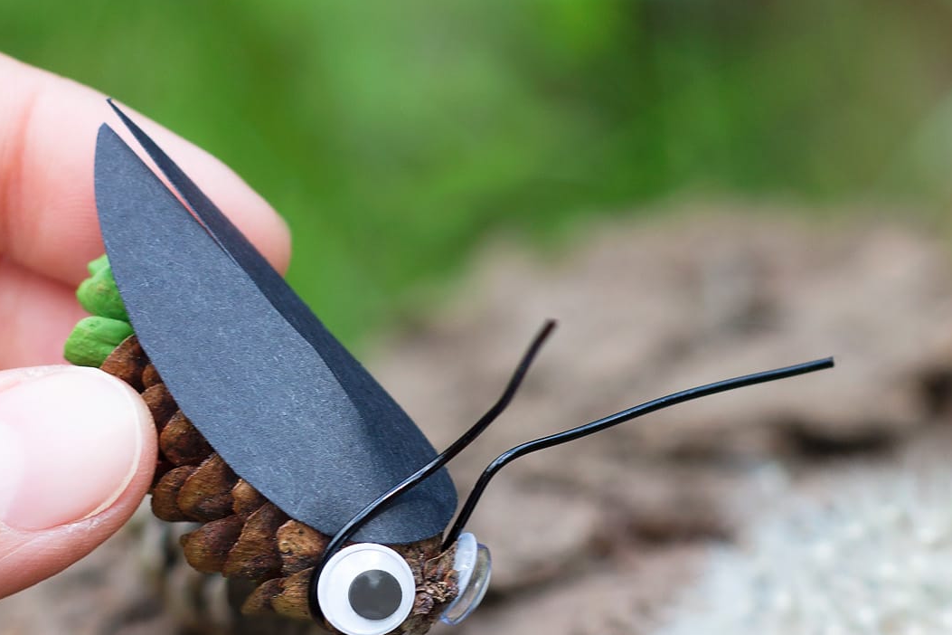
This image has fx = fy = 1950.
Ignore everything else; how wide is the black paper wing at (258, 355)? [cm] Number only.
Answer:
1.3
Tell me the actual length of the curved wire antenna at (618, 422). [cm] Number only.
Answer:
3.4
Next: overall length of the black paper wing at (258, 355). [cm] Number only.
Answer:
4.1
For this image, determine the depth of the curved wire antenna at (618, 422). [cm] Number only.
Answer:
16.8
